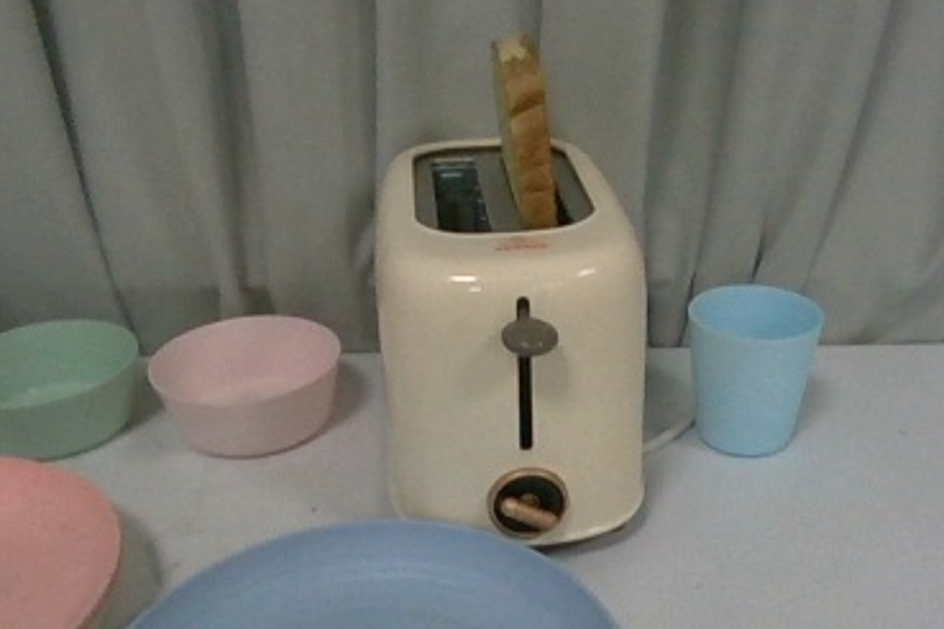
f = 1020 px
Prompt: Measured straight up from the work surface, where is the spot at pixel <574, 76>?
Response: Its height is 202 mm.

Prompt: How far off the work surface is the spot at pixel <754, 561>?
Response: Its height is 0 mm.

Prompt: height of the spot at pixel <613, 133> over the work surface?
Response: It's 168 mm up.

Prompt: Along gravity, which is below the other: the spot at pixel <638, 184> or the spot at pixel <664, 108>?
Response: It's the spot at pixel <638, 184>.

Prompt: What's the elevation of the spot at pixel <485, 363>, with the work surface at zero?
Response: Its height is 119 mm.

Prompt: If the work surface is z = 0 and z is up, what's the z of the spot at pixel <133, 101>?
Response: It's 189 mm up.

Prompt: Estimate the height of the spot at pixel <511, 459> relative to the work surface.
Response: It's 68 mm up.

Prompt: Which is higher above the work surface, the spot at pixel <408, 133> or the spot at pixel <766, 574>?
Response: The spot at pixel <408, 133> is higher.

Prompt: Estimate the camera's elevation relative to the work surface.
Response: The camera is at 335 mm.

